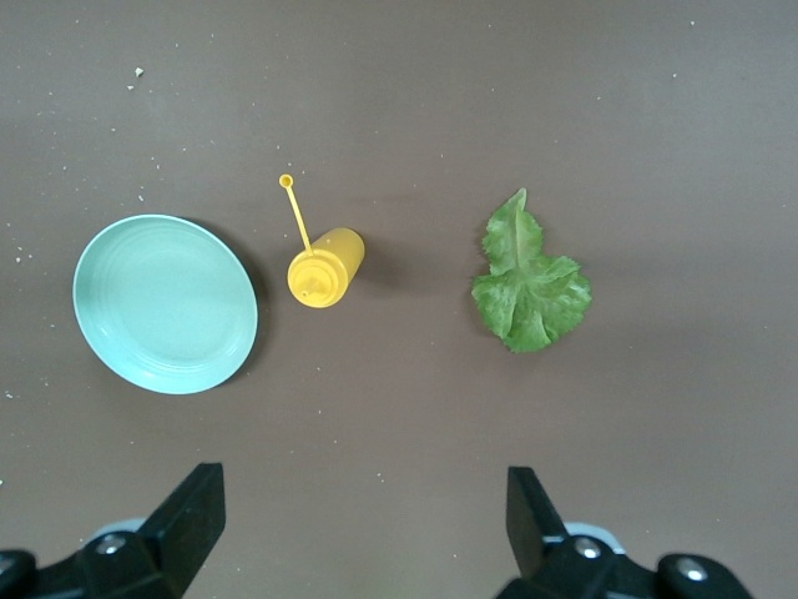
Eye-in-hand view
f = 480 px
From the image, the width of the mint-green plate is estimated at 19.8 centimeters.
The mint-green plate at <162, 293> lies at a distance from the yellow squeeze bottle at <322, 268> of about 26.1 centimeters.
